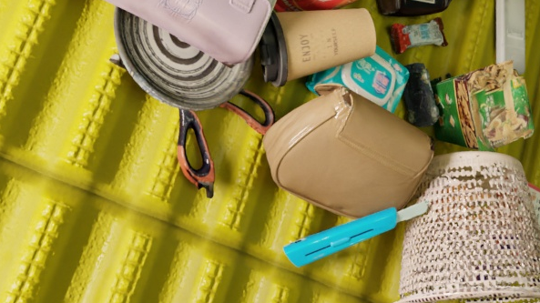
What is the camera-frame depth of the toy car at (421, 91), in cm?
115.7
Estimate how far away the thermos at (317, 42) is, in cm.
99.9
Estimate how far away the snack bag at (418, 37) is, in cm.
117.9
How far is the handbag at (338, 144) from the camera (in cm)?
101.0
